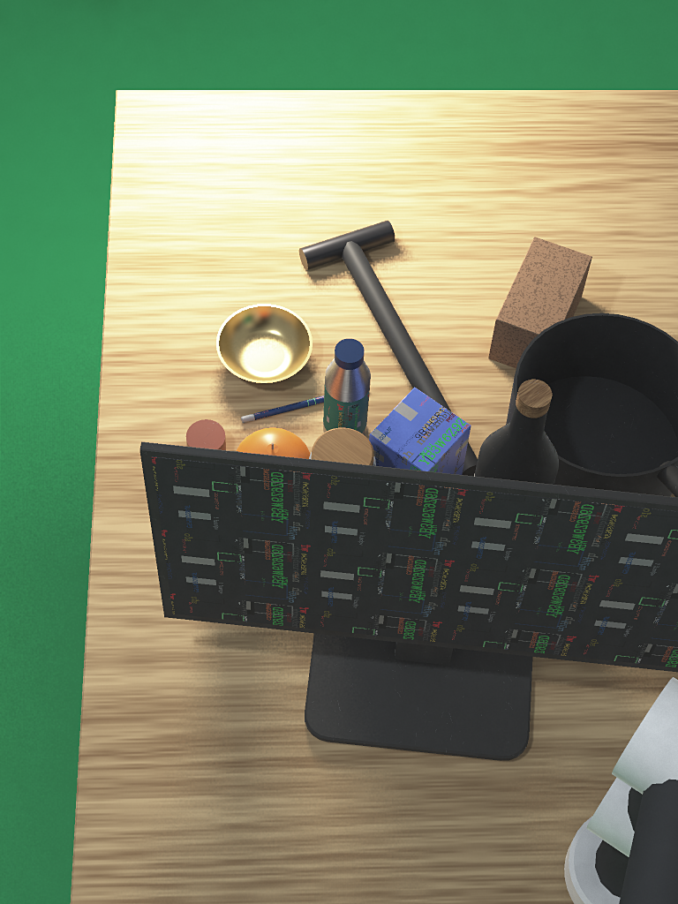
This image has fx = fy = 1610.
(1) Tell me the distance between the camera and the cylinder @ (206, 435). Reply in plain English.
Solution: Around 5.6 feet.
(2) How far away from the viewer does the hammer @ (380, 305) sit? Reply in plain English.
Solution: Looks like 5.9 feet.
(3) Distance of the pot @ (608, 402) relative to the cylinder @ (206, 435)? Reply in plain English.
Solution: roughly 1.5 feet
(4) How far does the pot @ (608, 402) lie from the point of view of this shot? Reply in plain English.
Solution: Depth: 5.8 feet.
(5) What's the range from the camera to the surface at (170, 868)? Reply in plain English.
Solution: The camera is 4.9 feet from the surface at (170, 868).
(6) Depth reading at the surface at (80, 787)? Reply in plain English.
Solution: Its depth is about 5.0 feet.
